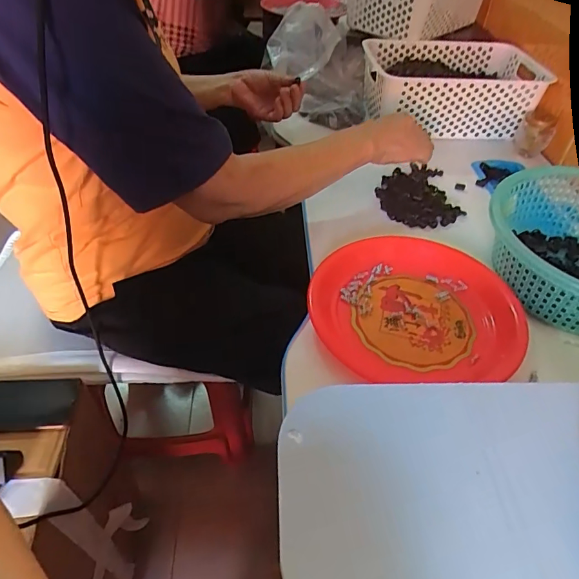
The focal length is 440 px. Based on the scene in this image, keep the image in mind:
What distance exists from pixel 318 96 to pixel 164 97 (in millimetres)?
439

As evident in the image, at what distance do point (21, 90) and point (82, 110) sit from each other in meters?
0.056

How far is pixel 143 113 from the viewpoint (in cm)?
46.0

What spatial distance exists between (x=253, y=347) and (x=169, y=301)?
134mm

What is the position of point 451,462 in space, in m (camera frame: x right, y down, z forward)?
(0.117, 0.125, 0.319)

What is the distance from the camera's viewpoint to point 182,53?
106.5 cm

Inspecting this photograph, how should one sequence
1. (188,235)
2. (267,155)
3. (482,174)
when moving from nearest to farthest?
1. (267,155)
2. (188,235)
3. (482,174)

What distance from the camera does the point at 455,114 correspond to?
73.4 cm

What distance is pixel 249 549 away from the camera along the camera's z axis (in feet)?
3.049

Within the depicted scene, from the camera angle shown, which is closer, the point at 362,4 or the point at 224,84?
the point at 224,84

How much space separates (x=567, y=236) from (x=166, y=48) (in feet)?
1.937

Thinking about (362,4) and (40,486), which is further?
(362,4)

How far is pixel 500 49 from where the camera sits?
2.630 ft

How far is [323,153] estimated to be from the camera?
1.777 ft

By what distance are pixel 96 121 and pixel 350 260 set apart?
32.3 centimetres

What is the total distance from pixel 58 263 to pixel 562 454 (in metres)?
0.580

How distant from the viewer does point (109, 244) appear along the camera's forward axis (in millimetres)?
587

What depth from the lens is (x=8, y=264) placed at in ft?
2.760

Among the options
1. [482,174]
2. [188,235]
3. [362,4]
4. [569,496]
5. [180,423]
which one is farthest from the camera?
[180,423]

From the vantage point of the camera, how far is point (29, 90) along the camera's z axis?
0.431 meters

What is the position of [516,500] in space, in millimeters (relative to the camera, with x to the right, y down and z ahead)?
(156, 145, 302)

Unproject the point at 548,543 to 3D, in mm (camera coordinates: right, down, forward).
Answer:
(167, 164, 285)

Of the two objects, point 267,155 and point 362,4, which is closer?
point 267,155
